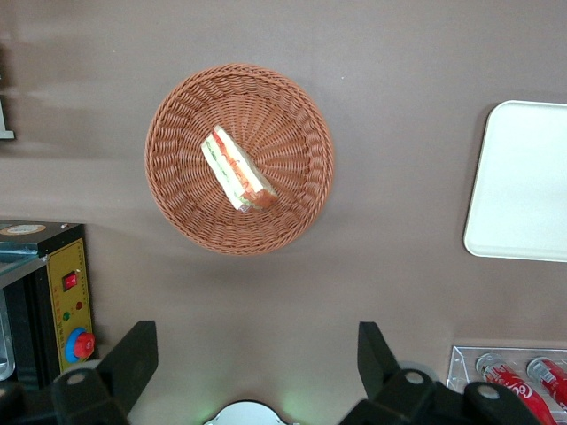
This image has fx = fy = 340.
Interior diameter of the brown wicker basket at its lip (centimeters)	27.5
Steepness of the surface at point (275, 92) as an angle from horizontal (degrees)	62
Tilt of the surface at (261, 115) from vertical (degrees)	87
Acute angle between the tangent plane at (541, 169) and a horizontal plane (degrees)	1
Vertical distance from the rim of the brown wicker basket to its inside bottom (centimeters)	4.3
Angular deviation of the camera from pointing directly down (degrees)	13
